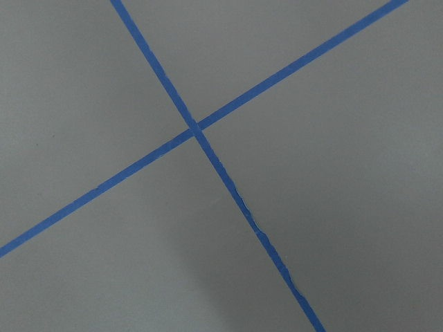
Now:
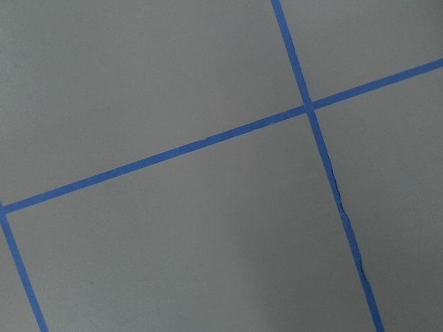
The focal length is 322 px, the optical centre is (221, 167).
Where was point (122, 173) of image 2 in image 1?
[26, 240]
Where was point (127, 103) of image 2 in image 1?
[11, 169]
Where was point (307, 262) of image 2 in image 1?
[234, 289]
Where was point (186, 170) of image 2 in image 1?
[87, 223]
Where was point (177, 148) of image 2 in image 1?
[72, 202]
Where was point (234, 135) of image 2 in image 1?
[126, 176]
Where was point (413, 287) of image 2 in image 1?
[352, 291]
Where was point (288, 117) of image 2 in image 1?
[176, 144]
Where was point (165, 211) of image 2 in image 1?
[76, 268]
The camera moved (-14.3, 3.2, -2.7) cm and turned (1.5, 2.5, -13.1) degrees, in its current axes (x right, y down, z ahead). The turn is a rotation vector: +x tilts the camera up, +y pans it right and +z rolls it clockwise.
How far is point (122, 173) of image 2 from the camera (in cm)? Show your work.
Match in image 1: (26, 240)
Lens distortion: small
Without the rotation = (26, 240) rotated by (-1.5, -2.5, 13.1) degrees = (-8, 202)
Parallax in x = -8 - 122 = -130 px
Pixels from centre = -8 - 221 = -229 px
Depth = (focal length * move right - pixels from centre * move ahead) / parallax = (322 * (-14.3) - (-229) * (-2.7)) / (-130) = (-4604.6 - 618.3) / (-130) = -5222.9 / (-130) = 40.2 cm
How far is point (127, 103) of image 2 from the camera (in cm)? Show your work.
Match in image 1: (11, 169)
Lens distortion: small
Without the rotation = (11, 169) rotated by (-1.5, -2.5, 13.1) degrees = (-5, 127)
Parallax in x = -5 - 127 = -132 px
Pixels from centre = -5 - 221 = -226 px
Depth = (focal length * move right - pixels from centre * move ahead) / parallax = (322 * (-14.3) - (-226) * (-2.7)) / (-132) = (-4604.6 - 610.2) / (-132) = -5214.8 / (-132) = 39.5 cm
